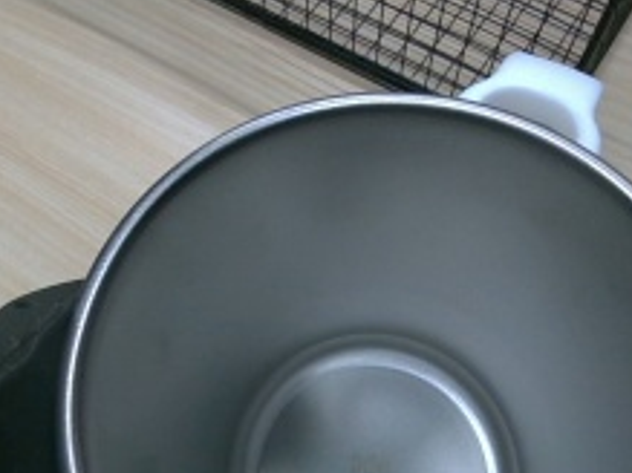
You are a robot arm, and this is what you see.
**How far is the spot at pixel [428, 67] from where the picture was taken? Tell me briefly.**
Roughly 12.1 inches.

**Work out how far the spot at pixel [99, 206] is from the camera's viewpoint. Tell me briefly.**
I'd say 10.6 inches.

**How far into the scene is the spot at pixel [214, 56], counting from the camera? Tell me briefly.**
Somewhere near 12.4 inches.

